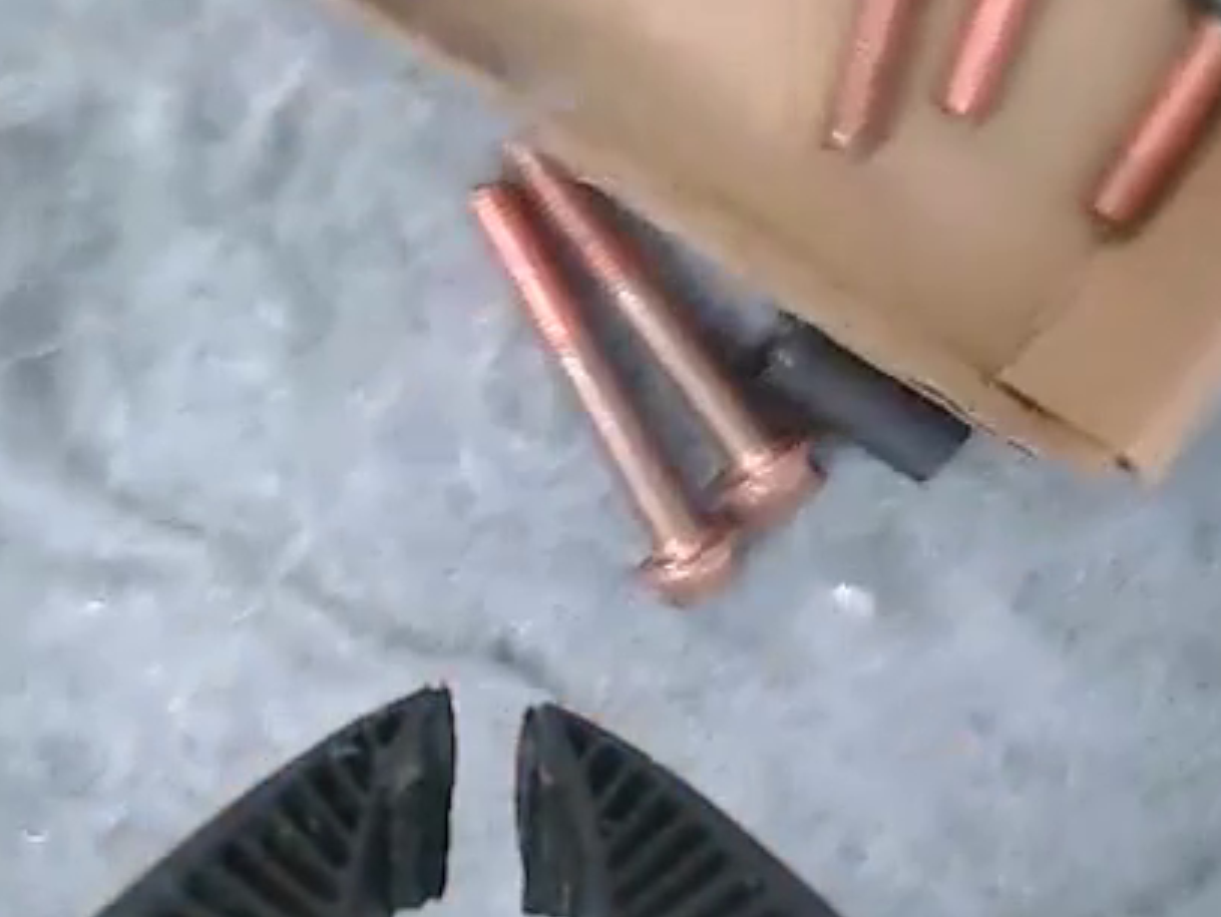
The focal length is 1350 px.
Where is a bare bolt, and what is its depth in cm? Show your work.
Pixel: (693, 551)
Edge pixels: (504, 185), (709, 594)
Size in pixels = √((709 − 504)² + (594 − 185)²) = 457 px
Real size ≈ 7.4 cm
Depth = focal length × real size / size in pixels = 1350 × 7.4 / 457 = 21.9 cm
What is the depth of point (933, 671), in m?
0.237
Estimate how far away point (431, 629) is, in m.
0.235
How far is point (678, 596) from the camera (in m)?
0.227
